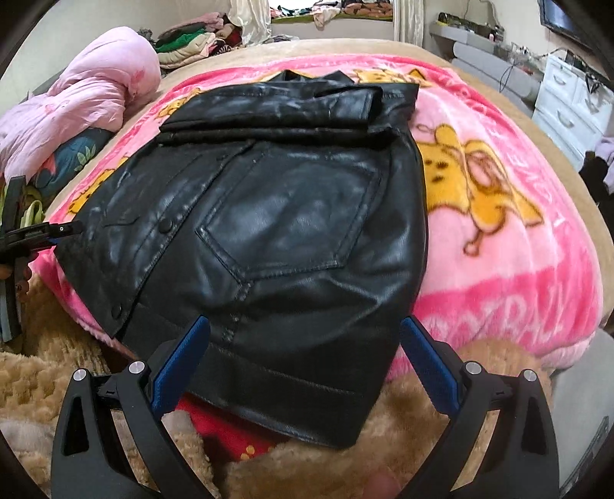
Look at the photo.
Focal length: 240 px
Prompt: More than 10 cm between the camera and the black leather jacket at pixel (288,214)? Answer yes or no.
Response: Yes

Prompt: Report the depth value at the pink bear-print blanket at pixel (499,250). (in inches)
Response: 5.8 in

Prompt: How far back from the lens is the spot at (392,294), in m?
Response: 0.133 m

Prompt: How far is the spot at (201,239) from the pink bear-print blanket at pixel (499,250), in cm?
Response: 25.2 cm

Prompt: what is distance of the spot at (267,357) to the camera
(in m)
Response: 0.135 m

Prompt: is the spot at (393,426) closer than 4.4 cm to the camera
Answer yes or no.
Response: No

